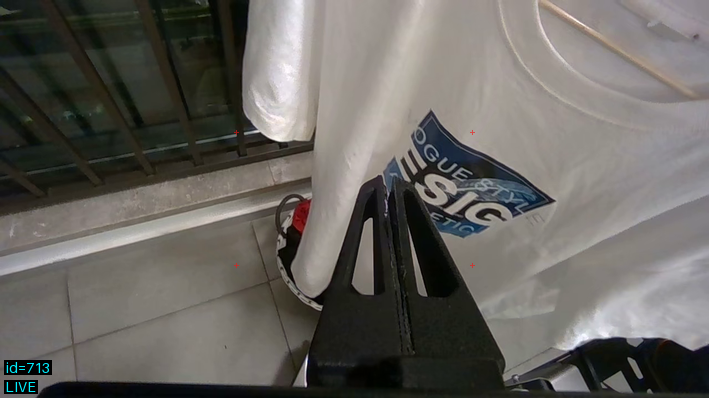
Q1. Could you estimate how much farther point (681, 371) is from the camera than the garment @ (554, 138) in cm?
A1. about 23.6 centimeters

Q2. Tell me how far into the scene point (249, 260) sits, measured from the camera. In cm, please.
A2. about 111.2 centimeters

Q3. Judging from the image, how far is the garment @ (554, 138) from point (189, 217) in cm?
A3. about 94.7 centimeters

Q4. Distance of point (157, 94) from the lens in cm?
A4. about 78.1 centimeters

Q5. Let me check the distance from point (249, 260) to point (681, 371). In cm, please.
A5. about 99.5 centimeters

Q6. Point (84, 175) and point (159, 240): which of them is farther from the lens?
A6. point (159, 240)

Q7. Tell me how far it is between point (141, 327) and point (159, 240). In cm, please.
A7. about 24.7 centimeters

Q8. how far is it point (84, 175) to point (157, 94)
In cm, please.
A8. about 28.1 centimeters

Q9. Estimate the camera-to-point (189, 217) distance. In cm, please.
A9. about 98.3 centimeters

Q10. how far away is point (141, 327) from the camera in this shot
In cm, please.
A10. about 99.8 centimeters

